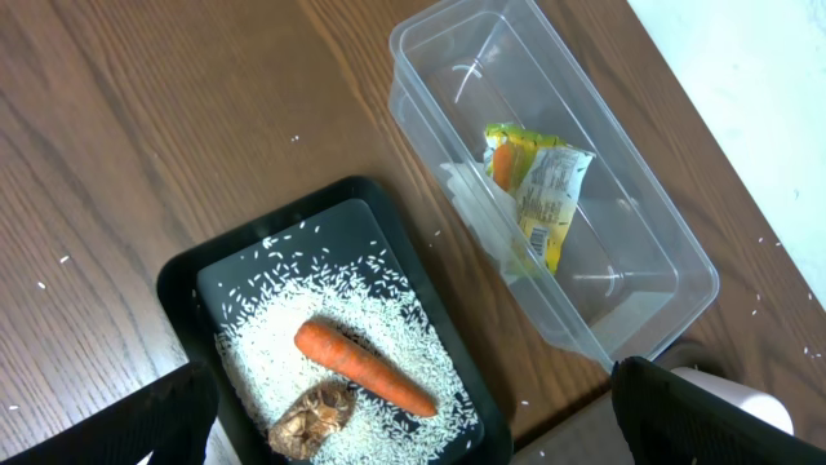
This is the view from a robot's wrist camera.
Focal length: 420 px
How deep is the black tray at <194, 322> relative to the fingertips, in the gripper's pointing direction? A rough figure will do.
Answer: Roughly 8 in.
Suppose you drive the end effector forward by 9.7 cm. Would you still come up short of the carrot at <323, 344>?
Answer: yes
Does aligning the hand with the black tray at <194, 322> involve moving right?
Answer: no
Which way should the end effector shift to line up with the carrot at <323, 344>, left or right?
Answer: Should be left.
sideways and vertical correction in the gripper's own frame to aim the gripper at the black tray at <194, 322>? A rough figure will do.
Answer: Move the gripper 7 in to the left and 5 in down.
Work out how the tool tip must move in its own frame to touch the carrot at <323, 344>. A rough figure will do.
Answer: The fingertips will meet the carrot at <323, 344> after a gripper-frame move of 3 in to the left, 6 in down and 7 in forward.
